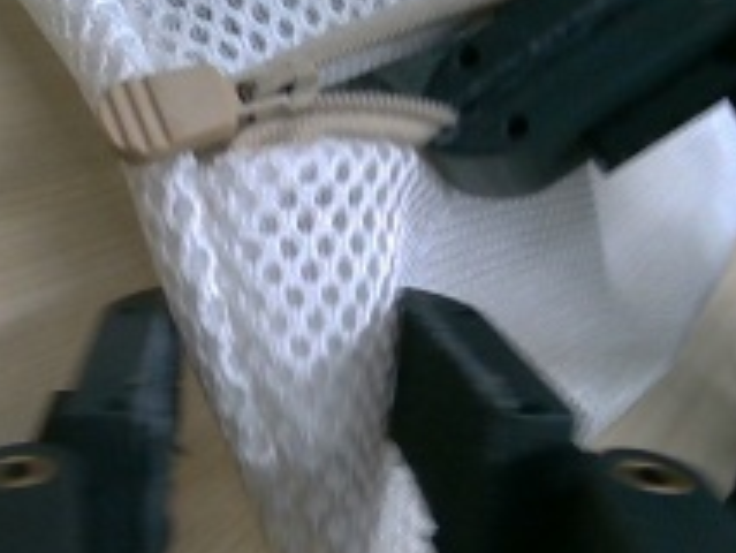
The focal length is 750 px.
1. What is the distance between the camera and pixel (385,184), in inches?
3.7 inches
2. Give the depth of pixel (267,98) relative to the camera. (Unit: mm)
89 millimetres
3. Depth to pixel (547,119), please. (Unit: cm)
9.6 centimetres
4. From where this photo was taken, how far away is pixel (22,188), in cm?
12.9 centimetres
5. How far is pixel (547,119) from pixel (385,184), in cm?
2.1 centimetres
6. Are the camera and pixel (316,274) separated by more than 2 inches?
yes
